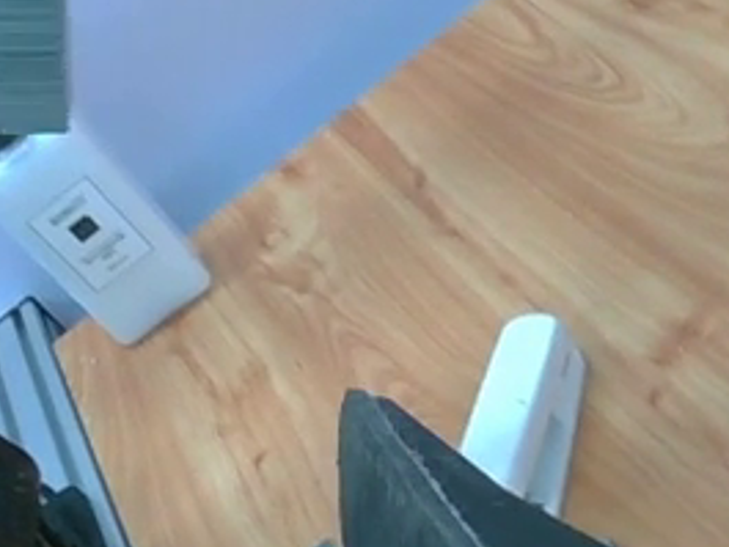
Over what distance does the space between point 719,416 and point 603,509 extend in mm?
63

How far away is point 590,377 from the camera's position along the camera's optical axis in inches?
22.84

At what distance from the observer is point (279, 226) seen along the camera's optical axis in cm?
76.8

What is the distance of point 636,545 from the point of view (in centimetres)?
51.4

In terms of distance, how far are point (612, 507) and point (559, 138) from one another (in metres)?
0.240

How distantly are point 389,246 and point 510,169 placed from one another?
3.17 inches

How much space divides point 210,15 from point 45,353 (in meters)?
0.260

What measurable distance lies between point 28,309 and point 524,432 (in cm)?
45.2

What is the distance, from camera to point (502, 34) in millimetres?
784

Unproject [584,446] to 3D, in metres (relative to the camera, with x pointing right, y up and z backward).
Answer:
(0.095, -0.078, -0.557)

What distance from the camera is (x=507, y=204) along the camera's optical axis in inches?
26.79

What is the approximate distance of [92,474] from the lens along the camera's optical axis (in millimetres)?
698

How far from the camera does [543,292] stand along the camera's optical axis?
62.7cm

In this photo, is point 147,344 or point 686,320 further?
point 147,344

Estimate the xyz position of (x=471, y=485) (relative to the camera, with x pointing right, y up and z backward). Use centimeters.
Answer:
(0.9, -1.9, -11.0)

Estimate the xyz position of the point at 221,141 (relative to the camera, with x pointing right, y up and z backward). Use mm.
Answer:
(-105, 95, -848)

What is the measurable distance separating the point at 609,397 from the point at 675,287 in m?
0.065

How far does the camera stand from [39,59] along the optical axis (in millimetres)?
148

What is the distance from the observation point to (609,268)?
617mm
